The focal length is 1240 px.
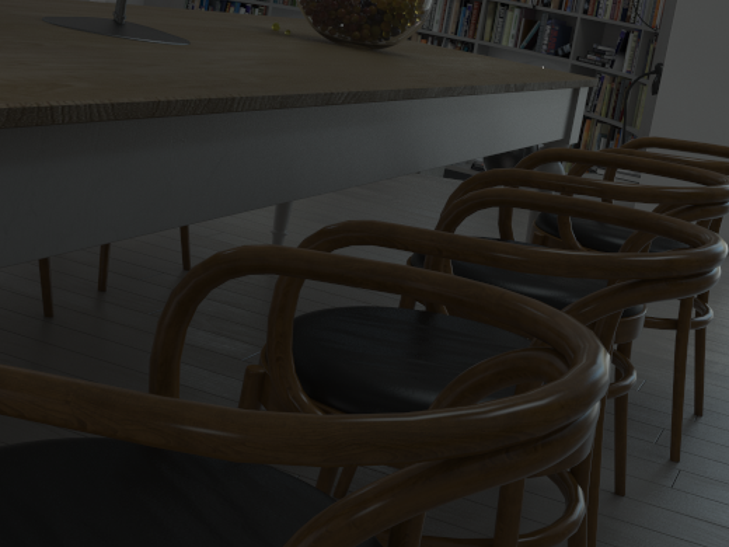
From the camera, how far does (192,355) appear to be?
3.11m

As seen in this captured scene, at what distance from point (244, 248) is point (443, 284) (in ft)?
0.72

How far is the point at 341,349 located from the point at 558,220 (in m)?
1.31

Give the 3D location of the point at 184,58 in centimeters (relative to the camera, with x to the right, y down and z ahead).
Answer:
(-29, -35, 203)

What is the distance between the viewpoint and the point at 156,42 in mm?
2208

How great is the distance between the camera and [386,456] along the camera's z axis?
0.78 m

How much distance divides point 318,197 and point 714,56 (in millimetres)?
1963

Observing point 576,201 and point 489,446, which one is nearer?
point 489,446

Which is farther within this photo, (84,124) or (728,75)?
(728,75)

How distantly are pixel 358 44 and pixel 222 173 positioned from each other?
133 cm

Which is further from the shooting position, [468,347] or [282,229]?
[282,229]

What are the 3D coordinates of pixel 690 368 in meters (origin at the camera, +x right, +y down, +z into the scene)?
(0.98, 0.29, 3.73)

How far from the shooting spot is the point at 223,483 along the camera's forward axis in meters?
1.22

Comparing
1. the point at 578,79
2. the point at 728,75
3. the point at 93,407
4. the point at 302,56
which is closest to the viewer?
the point at 93,407

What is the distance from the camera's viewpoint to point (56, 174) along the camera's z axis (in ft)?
4.63

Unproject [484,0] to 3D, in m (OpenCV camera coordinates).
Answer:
(1.02, -2.32, 10.39)

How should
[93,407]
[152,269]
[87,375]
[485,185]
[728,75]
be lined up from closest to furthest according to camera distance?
[93,407] < [485,185] < [87,375] < [152,269] < [728,75]

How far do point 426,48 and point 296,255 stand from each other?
249 centimetres

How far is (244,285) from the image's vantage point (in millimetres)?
3809

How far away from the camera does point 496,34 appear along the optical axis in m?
10.4

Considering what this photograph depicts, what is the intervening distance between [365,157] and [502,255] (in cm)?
85

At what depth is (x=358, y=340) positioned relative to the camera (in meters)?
1.74

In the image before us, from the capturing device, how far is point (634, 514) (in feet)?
8.47
